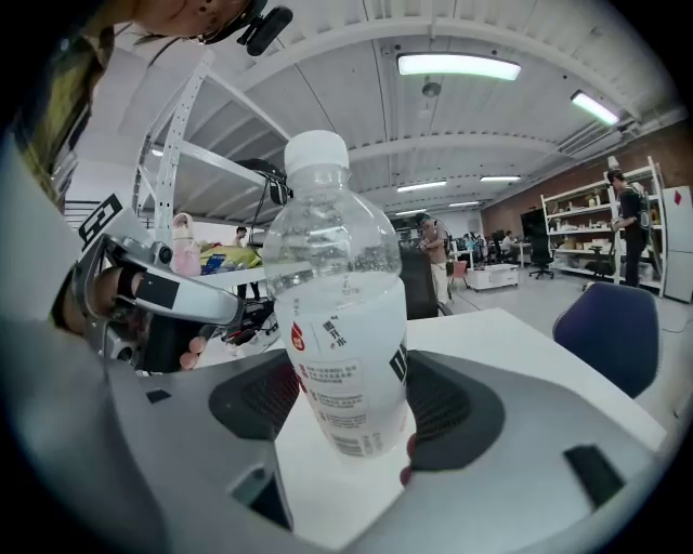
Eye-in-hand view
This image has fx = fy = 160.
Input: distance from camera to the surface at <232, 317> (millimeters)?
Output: about 103 mm
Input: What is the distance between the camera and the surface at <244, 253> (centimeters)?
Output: about 69.5 cm
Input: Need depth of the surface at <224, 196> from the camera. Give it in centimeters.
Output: about 67.4 cm
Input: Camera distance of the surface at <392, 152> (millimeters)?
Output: about 2383 mm
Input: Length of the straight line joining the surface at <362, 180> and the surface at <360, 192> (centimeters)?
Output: about 77.0 cm
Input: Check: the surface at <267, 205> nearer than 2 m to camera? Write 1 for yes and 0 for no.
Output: 1
